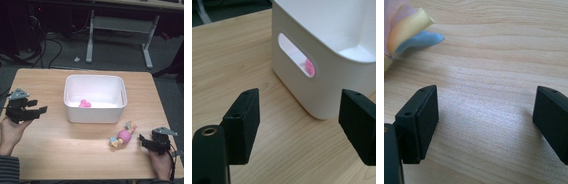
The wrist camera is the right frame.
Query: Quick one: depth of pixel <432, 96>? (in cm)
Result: 8.1 cm.
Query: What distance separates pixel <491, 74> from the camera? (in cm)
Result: 12.3 cm.
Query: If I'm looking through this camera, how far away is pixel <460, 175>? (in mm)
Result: 91 mm.
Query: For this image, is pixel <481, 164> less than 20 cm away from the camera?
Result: Yes.
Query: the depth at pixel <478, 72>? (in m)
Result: 0.124 m.
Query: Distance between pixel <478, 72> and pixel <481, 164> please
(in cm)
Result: 6.3 cm.
